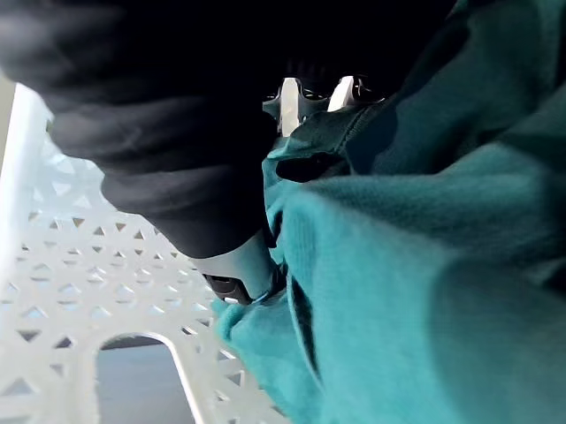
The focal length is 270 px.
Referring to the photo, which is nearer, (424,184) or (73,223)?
(424,184)

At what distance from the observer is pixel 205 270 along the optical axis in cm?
8.6

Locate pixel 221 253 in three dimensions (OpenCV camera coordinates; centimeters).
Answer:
(-1.6, 1.0, 8.0)

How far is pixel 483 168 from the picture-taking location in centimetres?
6.1

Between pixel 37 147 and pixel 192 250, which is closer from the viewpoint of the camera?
pixel 192 250

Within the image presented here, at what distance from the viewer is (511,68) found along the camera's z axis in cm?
7.1

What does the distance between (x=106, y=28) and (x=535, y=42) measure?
0.091 m

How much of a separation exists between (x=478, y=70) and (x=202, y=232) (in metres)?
0.087

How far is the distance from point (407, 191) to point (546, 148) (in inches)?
1.11

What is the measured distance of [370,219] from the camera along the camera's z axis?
0.060 m

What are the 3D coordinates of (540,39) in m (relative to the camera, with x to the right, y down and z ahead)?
(0.062, -0.043, 0.061)

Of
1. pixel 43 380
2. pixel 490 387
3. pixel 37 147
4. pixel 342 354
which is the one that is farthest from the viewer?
pixel 37 147

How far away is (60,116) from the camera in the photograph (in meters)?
0.054

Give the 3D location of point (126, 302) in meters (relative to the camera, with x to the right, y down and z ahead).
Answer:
(-0.070, 0.038, 0.125)

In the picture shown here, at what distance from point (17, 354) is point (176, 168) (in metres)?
0.095

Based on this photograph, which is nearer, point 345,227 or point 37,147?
point 345,227

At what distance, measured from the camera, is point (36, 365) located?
3.56 inches

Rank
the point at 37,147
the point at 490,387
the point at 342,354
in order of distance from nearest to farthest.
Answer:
the point at 490,387, the point at 342,354, the point at 37,147

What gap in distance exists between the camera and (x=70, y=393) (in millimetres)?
87

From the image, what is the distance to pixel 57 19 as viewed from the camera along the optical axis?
0.123 feet

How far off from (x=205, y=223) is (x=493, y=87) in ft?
0.287

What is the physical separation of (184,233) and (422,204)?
0.195 ft

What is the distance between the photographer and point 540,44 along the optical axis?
6.2 centimetres
